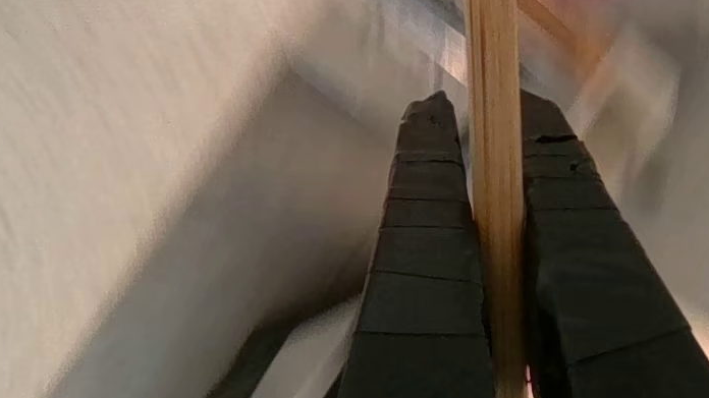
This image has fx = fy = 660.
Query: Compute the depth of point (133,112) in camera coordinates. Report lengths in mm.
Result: Point (133,112) sits about 239 millimeters away.
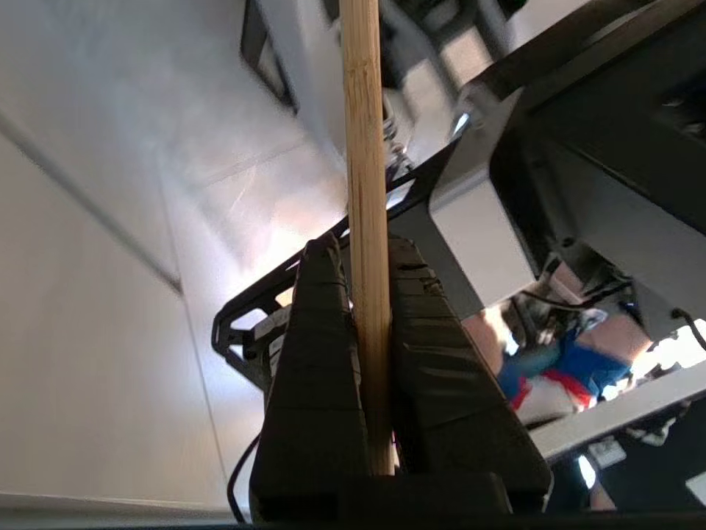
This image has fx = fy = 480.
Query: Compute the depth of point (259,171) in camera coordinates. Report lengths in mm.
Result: Point (259,171) sits about 1250 millimeters away.
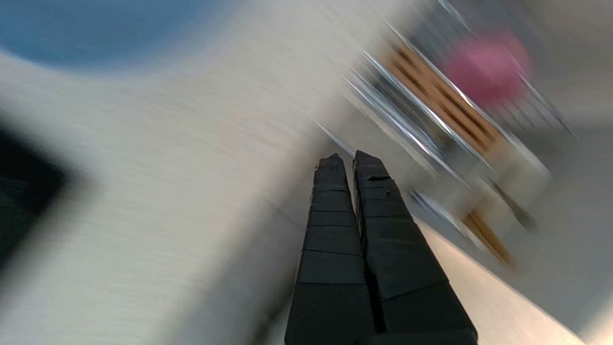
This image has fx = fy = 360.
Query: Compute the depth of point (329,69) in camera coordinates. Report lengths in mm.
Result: Point (329,69) sits about 257 millimeters away.
